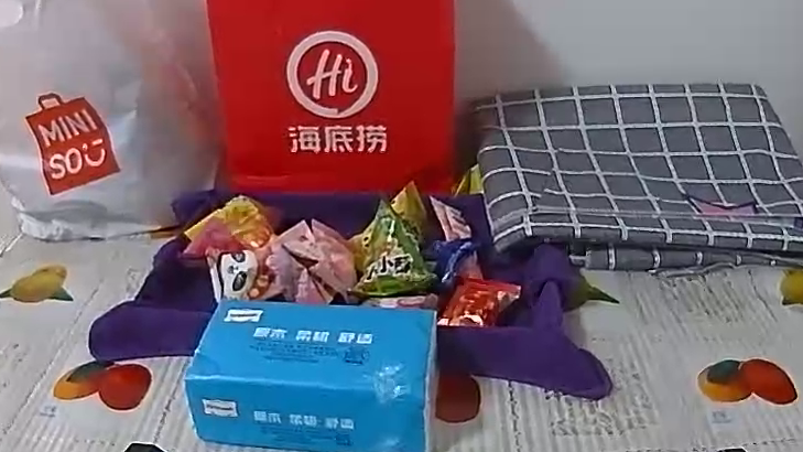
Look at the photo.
From the wrist camera view, can you tell which is longer in reality, the grey checked cloth at column 635, row 174 or the blue box at column 280, row 378? Format: JSON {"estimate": "grey checked cloth"}
With the blue box at column 280, row 378 as the fixed target, is the grey checked cloth at column 635, row 174 moved down or up in the image? Format: JSON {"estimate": "down"}
The blue box at column 280, row 378 doesn't move. Which way, right or left, does the grey checked cloth at column 635, row 174 need to travel in the image to reach it? Format: JSON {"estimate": "left"}
From the camera's point of view, does the grey checked cloth at column 635, row 174 need to move closer or farther to get to the blue box at column 280, row 378? Format: JSON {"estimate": "closer"}
